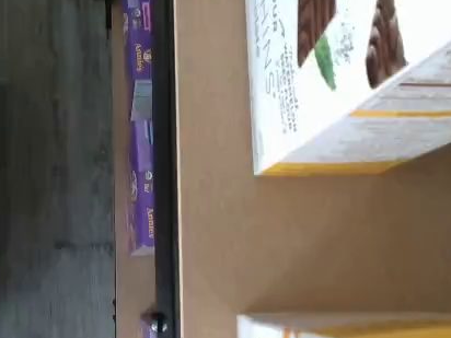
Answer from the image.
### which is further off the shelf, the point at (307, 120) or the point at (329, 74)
the point at (329, 74)

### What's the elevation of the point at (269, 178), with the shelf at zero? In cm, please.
0 cm

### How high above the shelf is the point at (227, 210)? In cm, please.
0 cm

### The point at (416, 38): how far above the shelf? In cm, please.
13 cm

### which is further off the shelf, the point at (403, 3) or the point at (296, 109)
the point at (403, 3)

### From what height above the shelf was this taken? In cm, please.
25 cm

